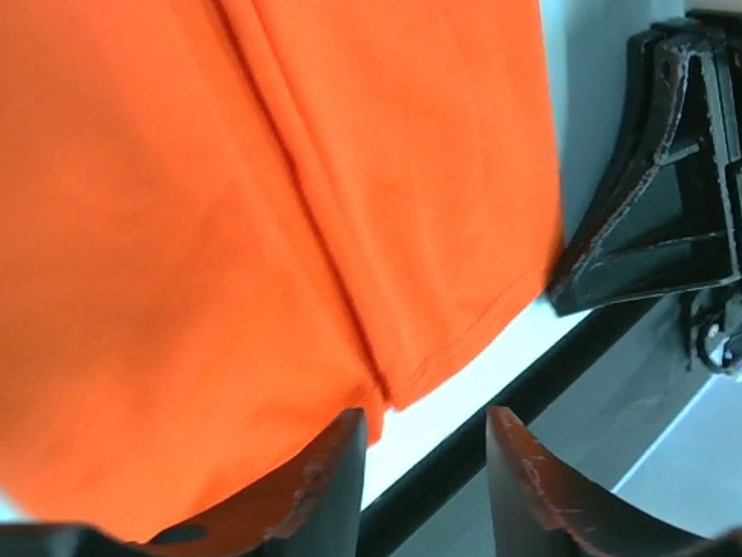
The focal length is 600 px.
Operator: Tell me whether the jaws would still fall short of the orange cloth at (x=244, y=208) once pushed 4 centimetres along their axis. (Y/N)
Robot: Y.
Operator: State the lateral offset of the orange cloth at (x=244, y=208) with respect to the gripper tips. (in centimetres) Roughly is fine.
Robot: 5 centimetres to the left.
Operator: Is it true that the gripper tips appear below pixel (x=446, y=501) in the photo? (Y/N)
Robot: N.
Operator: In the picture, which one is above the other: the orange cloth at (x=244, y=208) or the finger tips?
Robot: The orange cloth at (x=244, y=208).
